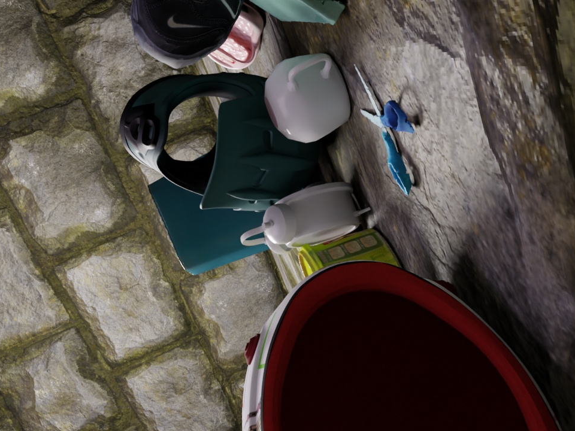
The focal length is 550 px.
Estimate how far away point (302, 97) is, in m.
0.53
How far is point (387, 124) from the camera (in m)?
0.47
